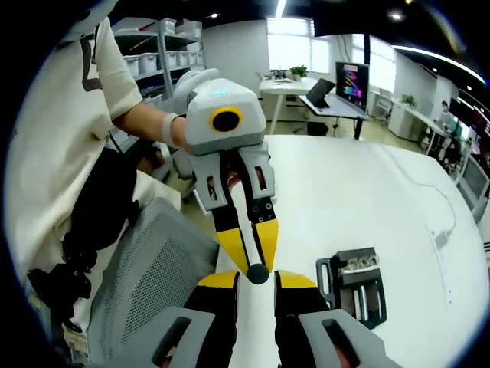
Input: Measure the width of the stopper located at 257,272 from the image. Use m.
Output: 0.018 meters
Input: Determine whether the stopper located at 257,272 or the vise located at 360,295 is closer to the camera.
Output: The stopper
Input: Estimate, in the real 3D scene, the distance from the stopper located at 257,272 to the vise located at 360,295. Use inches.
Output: 7.8 inches
